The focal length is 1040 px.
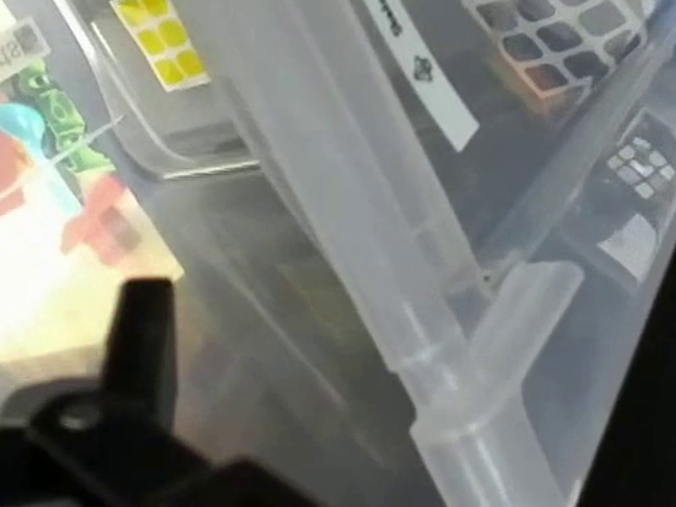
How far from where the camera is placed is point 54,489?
109 millimetres

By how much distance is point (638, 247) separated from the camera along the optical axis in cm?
27.9

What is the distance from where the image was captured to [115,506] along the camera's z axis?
0.099 meters

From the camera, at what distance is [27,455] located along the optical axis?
0.112 meters

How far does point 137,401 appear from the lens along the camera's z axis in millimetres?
122

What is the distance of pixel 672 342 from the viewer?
0.344 meters

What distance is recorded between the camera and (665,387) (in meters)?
0.334
